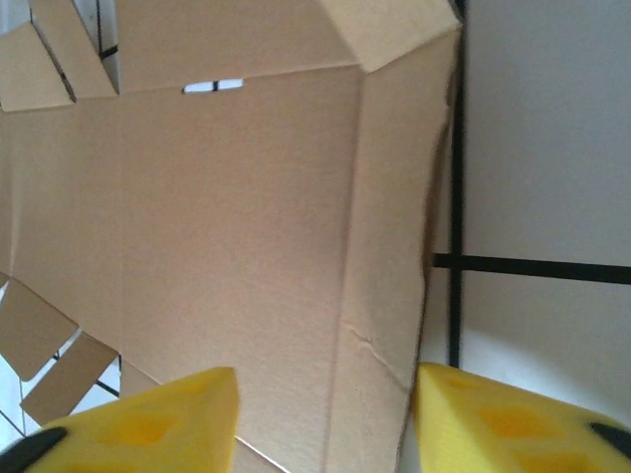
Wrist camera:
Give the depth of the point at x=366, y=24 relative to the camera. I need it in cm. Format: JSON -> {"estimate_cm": 12.0}
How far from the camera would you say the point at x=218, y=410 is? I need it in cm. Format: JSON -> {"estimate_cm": 8.0}
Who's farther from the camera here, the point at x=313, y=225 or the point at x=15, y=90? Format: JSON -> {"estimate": "point at x=15, y=90"}
